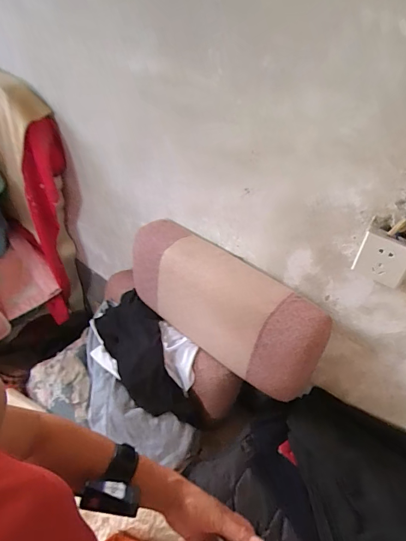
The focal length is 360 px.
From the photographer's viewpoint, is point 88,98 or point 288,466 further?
point 88,98

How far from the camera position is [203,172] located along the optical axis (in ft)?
2.934

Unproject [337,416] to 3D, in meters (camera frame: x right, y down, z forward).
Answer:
(0.332, 0.361, 0.879)

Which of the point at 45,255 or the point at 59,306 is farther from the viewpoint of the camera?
the point at 59,306

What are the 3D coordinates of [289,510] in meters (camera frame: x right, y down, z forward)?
(0.189, 0.523, 0.778)

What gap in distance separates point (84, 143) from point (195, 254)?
64.6 centimetres

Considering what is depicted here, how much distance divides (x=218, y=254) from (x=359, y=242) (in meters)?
0.331

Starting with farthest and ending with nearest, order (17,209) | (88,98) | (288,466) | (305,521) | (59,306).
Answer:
(59,306), (17,209), (88,98), (288,466), (305,521)

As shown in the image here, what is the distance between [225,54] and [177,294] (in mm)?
541

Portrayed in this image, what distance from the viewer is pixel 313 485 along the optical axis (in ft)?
2.563

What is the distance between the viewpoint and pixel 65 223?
142.0 centimetres

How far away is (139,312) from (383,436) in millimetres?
701

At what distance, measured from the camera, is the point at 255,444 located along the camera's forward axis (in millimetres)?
891

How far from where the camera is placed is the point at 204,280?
2.650 ft

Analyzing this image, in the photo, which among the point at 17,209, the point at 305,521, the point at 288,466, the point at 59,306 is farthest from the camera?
the point at 59,306

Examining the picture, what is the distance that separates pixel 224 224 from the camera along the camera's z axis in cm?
89.4

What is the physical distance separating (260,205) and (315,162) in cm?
15.4

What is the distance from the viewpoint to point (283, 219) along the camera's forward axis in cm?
77.3

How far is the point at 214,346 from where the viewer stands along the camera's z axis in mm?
923

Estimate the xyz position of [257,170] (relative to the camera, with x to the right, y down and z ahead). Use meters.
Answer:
(0.119, -0.219, 0.783)

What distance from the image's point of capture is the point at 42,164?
1.260m

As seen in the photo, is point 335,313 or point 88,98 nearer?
point 335,313

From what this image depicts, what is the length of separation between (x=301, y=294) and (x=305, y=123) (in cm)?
36.3
